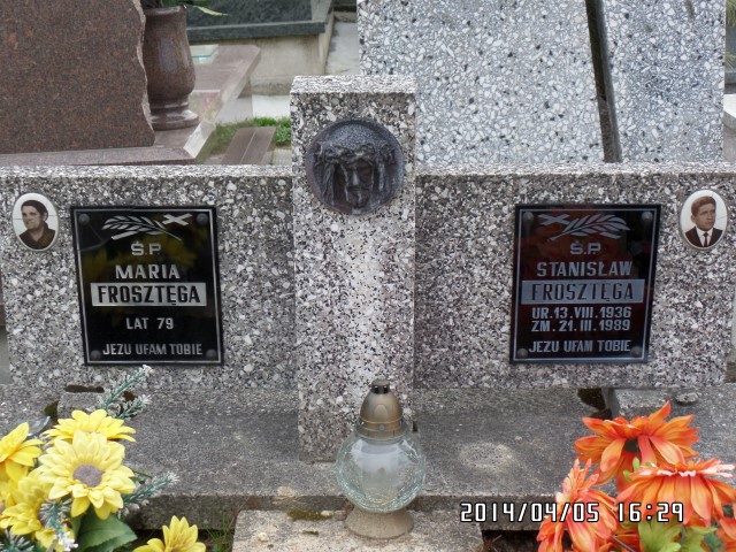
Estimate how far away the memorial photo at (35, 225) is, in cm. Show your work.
Opposite edges: (35, 193), (35, 251)
Real span ≈ 9.9 cm
Span in pixels = 251 − 193 = 58 px
Focal length ≈ 1360 px
Depth = focal length × real span / span in pixels = 1360 × 9.9 / 58 = 232.1 cm
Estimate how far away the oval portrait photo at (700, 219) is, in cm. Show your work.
Opposite edges: (703, 190), (703, 249)
Real span ≈ 10.2 cm
Span in pixels = 249 − 190 = 59 px
Depth = focal length × real span / span in pixels = 1360 × 10.2 / 59 = 235.1 cm
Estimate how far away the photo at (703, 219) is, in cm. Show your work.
Opposite edges: (703, 190), (703, 249)
Real span ≈ 10.2 cm
Span in pixels = 249 − 190 = 59 px
Depth = focal length × real span / span in pixels = 1360 × 10.2 / 59 = 235.1 cm
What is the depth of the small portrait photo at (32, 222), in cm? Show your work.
Opposite edges: (35, 193), (35, 251)
Real span ≈ 9.9 cm
Span in pixels = 251 − 193 = 58 px
Depth = focal length × real span / span in pixels = 1360 × 9.9 / 58 = 232.1 cm
